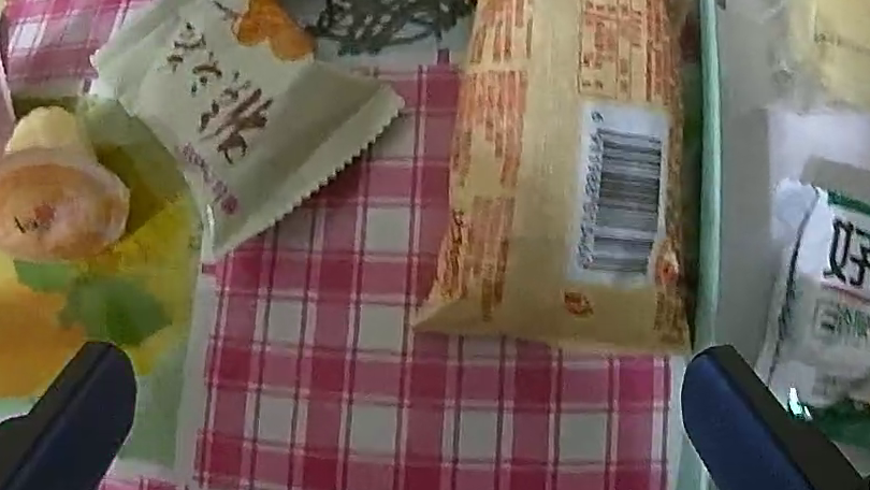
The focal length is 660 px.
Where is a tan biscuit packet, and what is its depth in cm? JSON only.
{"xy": [568, 148], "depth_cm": 14.1}
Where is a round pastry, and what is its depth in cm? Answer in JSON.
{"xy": [47, 191], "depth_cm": 16.5}
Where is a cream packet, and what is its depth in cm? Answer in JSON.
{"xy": [245, 96], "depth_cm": 17.3}
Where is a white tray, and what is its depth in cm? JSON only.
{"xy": [701, 40], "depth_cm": 15.4}
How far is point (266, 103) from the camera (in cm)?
17.1
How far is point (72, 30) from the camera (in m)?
0.222
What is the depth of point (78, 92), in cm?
21.0
